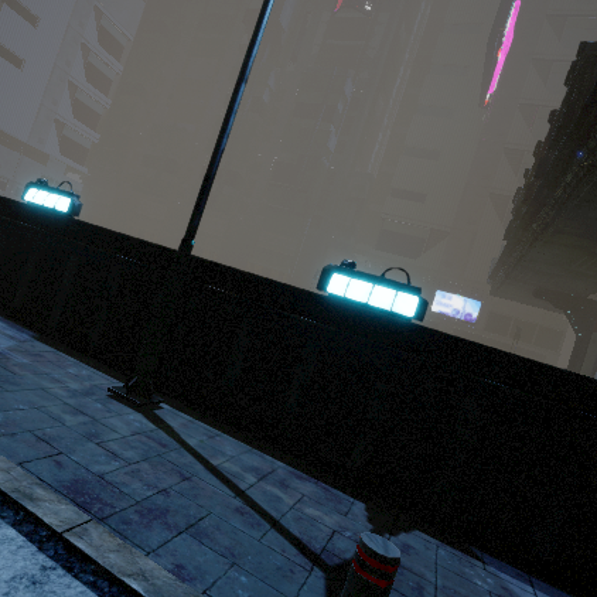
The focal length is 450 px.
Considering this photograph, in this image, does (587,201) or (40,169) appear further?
(40,169)

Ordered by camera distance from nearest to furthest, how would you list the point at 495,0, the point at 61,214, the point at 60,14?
the point at 61,214 < the point at 60,14 < the point at 495,0

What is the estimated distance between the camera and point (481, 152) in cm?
6089

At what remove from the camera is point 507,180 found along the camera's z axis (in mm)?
59710

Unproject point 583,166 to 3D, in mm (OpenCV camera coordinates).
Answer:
(8305, -3983, 14499)

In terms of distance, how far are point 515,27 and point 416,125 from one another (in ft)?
54.8

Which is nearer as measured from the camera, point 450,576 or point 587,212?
point 450,576

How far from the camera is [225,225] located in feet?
228

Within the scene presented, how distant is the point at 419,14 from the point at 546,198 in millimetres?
76482

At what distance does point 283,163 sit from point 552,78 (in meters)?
35.0

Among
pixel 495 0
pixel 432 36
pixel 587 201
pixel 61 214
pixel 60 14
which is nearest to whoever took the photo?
pixel 61 214

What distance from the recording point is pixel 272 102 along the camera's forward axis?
69.9 meters

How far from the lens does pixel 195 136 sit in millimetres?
73503

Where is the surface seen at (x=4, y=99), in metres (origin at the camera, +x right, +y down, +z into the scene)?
(-38.53, -26.13, 53.66)

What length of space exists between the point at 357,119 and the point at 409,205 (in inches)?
601

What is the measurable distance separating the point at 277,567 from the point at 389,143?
70.1 m

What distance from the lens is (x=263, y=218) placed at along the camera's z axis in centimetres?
6861

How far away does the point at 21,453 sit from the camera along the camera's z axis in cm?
330

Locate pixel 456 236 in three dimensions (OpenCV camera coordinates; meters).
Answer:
(19.58, -8.06, 60.57)

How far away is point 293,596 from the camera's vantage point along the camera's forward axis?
2.96 metres

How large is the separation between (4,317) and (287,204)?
194ft

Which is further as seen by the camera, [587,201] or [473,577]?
[587,201]

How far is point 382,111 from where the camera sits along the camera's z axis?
74.8 meters
